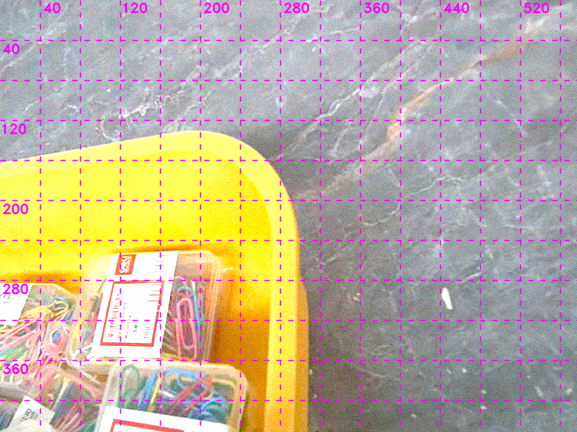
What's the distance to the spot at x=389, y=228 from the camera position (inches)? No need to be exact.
approx. 8 inches

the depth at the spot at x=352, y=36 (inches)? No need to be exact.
approx. 11 inches

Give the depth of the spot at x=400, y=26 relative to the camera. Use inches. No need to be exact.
approx. 11 inches

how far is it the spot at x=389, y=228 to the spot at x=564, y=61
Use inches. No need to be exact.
approx. 4 inches

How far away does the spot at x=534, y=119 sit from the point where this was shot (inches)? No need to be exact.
approx. 8 inches

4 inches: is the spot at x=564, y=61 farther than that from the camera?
yes

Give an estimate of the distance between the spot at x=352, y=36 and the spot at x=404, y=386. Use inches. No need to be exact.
approx. 7 inches

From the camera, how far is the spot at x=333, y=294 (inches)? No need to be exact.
approx. 8 inches

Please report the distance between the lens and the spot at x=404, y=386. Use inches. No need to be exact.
approx. 7 inches

